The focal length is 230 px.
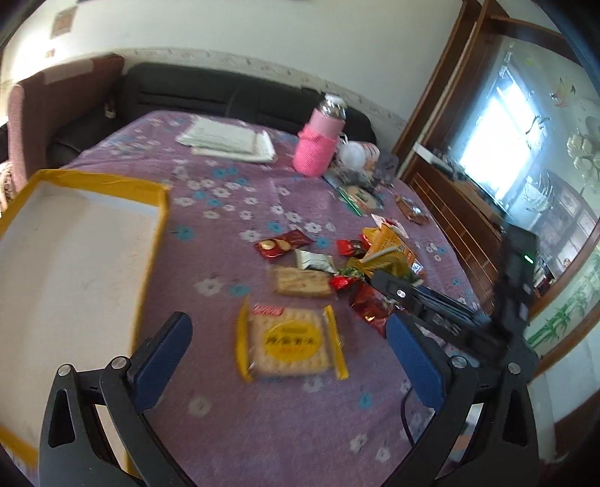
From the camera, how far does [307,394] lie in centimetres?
18.4

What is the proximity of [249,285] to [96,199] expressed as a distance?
24.3cm

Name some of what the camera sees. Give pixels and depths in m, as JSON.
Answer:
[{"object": "folded white cloth", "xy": [229, 139], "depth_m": 0.508}, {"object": "wooden cabinet", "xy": [469, 225], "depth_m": 0.899}, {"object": "yellow-edged cracker packet", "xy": [289, 345], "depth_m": 0.199}, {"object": "pink knitted sleeve", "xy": [319, 146], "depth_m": 0.454}, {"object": "black sofa", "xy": [225, 94], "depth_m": 1.214}]

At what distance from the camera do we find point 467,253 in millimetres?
899

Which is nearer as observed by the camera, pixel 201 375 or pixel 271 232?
pixel 201 375

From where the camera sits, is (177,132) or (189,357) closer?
(189,357)

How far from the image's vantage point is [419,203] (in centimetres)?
64.9

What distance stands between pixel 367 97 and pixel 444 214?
3.810 ft

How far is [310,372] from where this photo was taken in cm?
18.7

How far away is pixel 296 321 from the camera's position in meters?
0.218

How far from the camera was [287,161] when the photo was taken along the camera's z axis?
53.5 cm

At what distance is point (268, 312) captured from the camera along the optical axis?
0.218 m

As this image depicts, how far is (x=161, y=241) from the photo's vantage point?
9.79 inches

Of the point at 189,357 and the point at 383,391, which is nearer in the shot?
the point at 189,357

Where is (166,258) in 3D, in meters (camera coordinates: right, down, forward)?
(-0.138, 0.014, 0.236)

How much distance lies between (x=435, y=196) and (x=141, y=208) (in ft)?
4.684

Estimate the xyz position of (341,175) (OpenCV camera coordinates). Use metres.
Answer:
(0.129, -0.172, 0.536)

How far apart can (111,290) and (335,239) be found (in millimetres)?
321
